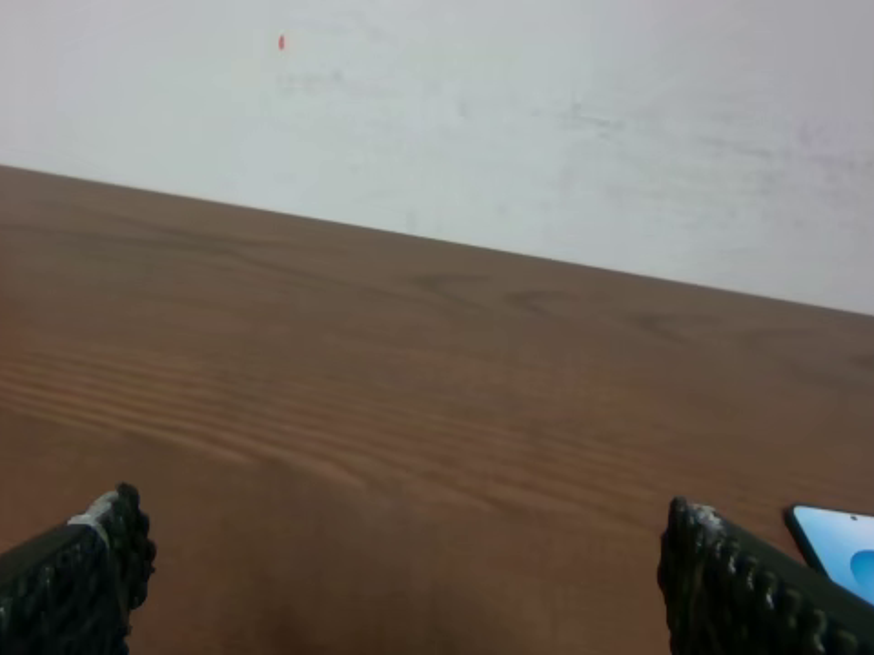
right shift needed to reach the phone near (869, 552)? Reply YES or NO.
YES
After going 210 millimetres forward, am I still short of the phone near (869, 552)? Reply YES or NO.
NO
